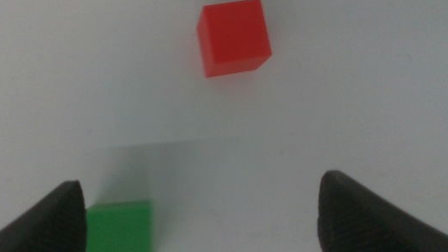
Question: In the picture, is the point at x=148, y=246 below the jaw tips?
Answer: yes

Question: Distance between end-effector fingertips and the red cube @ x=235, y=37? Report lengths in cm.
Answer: 20.9

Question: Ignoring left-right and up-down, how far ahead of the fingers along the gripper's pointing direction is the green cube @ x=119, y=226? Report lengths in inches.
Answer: 4.9

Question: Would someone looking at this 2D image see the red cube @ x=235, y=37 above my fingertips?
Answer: yes

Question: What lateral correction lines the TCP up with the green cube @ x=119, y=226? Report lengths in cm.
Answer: 5.8 to the left

